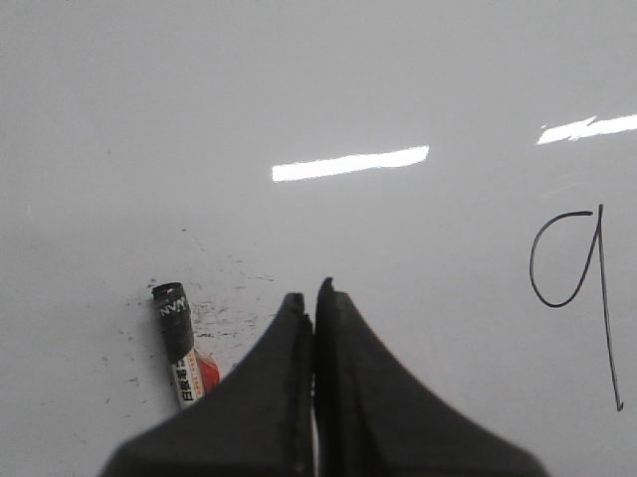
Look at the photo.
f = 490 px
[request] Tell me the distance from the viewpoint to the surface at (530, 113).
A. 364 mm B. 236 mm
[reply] A.
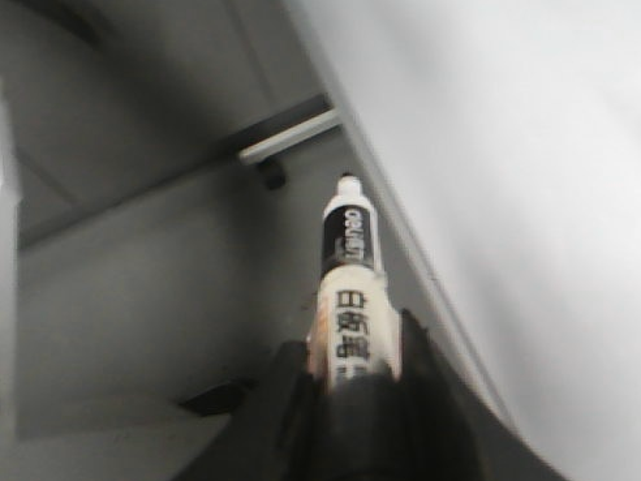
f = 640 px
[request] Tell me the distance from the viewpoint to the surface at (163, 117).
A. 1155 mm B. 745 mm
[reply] A.
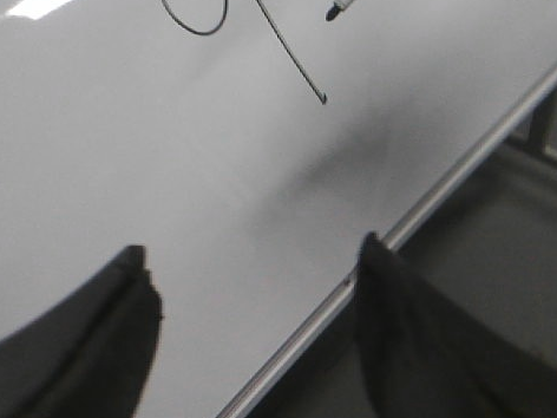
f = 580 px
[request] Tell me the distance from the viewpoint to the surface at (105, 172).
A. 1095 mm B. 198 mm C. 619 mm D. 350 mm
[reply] D.
